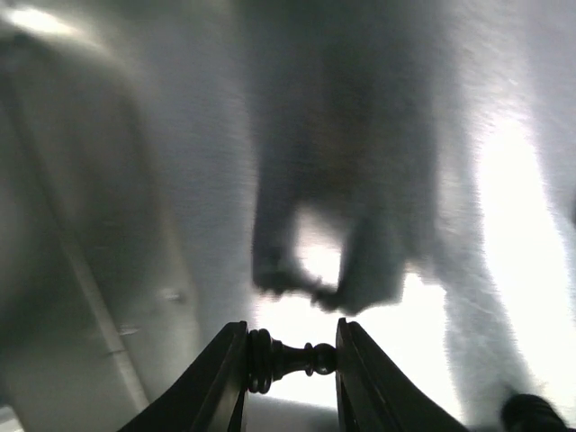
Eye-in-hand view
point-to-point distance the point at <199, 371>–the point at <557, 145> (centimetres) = 9
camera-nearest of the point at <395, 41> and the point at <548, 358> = point at <395, 41>
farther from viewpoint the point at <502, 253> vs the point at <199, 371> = point at <502, 253>
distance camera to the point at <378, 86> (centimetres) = 8
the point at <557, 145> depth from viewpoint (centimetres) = 8
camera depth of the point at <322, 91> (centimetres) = 9
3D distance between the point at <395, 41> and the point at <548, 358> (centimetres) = 10
